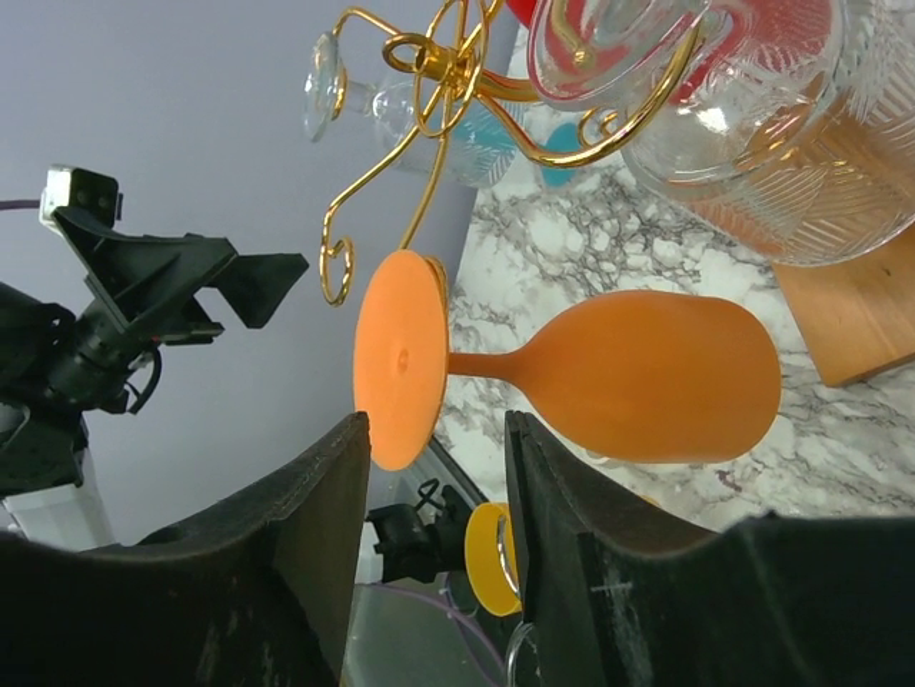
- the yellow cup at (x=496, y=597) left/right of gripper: right
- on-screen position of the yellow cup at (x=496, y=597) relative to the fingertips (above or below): below
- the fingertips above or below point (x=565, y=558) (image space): above
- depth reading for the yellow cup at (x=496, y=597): 44cm
